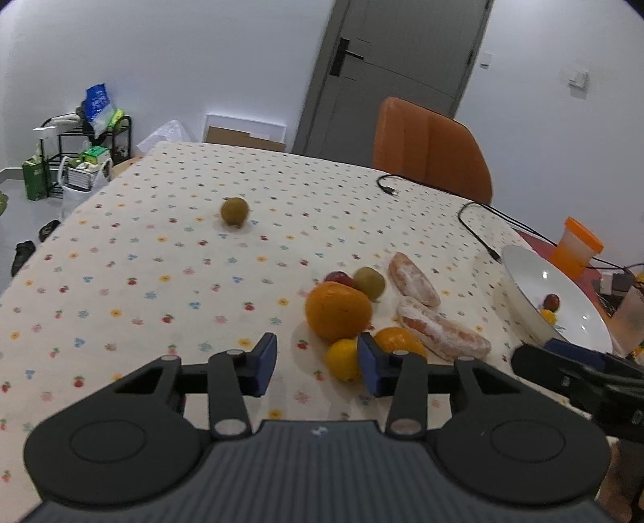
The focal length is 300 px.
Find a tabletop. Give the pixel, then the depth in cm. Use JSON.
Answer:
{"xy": [133, 258], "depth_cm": 20.6}

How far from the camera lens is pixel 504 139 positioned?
1154 mm

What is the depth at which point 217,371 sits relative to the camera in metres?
0.085

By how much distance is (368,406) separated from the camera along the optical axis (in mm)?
165

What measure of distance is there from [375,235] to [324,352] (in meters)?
0.183

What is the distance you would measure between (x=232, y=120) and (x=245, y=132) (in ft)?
0.335

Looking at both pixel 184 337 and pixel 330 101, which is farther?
pixel 330 101

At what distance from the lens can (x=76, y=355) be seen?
0.129m

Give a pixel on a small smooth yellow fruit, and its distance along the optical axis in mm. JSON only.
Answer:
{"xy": [342, 359], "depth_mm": 166}

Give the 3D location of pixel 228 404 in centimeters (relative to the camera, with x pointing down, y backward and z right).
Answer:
(3.5, -6.9, -2.3)

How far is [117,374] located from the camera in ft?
0.436

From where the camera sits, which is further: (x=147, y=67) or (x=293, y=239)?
(x=147, y=67)

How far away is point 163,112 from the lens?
1.368 metres

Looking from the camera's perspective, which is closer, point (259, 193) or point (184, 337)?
point (184, 337)

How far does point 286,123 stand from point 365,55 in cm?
59.7

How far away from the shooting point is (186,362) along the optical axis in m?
0.155

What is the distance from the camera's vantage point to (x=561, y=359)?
0.368ft

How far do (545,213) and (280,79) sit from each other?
56.60 inches

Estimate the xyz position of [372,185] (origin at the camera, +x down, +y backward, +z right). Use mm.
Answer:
(-139, -479, 88)
